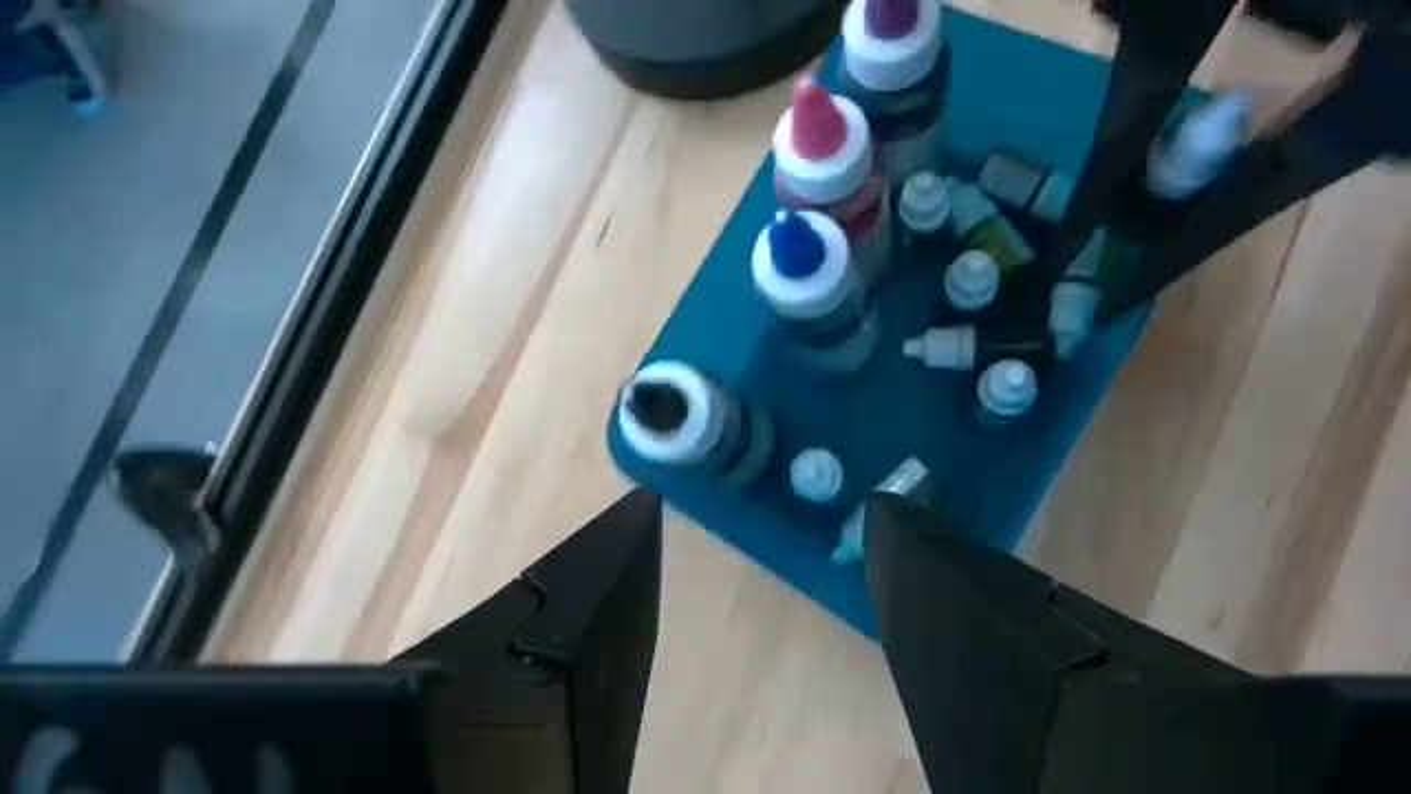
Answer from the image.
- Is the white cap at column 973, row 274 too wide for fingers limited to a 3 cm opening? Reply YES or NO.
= NO
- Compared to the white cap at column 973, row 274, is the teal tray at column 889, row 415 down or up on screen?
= down
